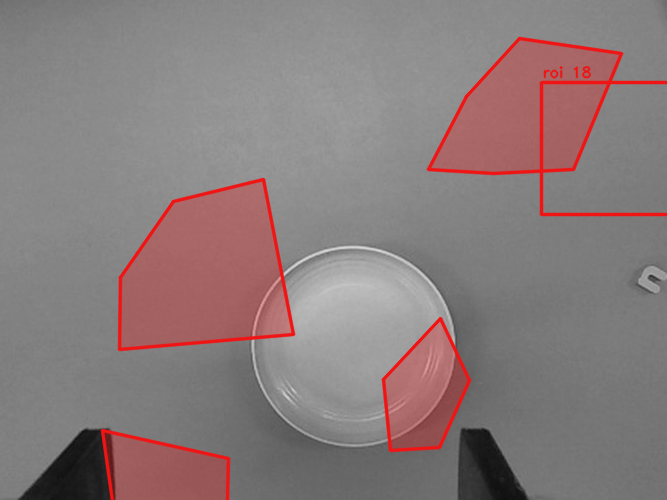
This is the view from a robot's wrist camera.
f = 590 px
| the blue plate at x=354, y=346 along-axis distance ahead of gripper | 16.3 inches |
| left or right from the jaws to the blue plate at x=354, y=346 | Right |
